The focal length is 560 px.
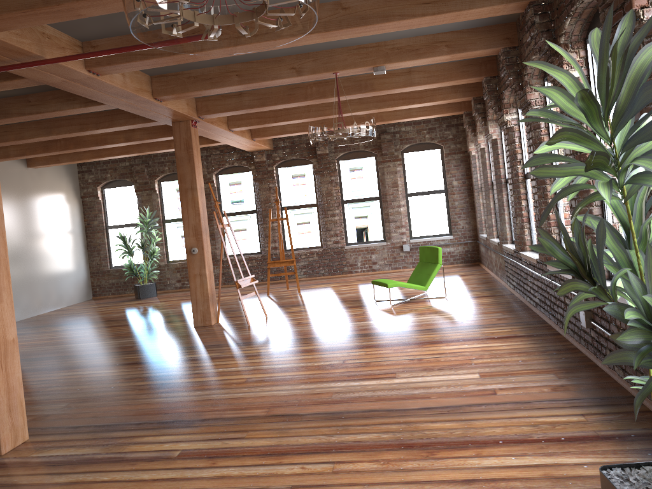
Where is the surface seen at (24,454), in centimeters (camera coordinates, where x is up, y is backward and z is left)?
(-169, -405, 216)

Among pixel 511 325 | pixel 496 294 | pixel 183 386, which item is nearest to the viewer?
pixel 183 386

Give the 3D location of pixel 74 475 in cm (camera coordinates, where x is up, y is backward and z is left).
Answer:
(-164, -359, 160)

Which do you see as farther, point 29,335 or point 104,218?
point 104,218

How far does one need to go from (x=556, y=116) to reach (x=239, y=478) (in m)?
2.64

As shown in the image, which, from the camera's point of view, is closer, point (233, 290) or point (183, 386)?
point (183, 386)

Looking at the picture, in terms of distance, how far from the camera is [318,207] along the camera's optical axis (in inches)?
519

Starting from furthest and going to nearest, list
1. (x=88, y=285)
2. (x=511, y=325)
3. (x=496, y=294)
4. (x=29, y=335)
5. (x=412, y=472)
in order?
(x=88, y=285) > (x=29, y=335) > (x=496, y=294) > (x=511, y=325) > (x=412, y=472)

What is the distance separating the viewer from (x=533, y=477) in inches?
116

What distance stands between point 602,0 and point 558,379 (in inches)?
109

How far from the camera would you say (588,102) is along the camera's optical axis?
6.16 feet

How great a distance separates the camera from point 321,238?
13.2 metres

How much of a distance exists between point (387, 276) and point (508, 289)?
3697 mm

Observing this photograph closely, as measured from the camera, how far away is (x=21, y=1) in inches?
155

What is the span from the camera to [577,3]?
13.8 ft

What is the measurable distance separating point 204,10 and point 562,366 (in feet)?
13.0

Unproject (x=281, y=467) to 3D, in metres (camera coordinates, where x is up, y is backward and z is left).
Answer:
(-1.50, -3.39, 0.27)

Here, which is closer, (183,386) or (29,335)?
(183,386)

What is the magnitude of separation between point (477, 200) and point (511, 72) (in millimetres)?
6009

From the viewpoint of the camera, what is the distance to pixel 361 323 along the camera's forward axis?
740 centimetres

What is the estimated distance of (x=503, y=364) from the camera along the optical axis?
4969 millimetres

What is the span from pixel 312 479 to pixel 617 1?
11.1ft

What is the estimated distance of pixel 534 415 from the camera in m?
3.77
